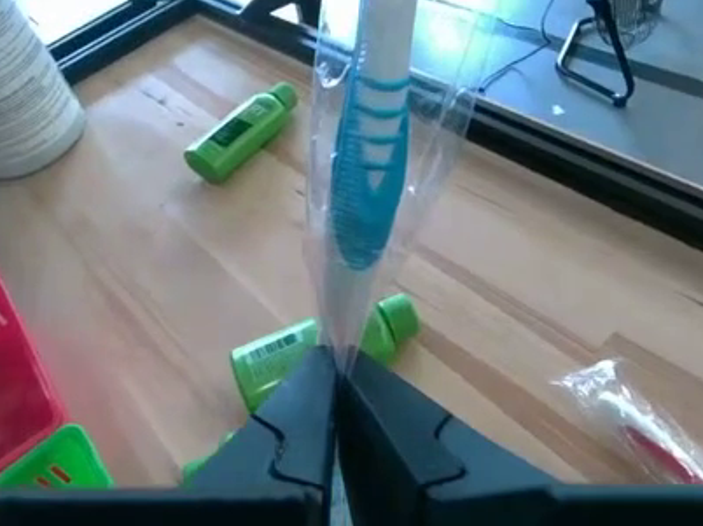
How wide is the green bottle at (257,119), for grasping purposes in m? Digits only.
0.035

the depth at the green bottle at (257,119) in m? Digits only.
0.421

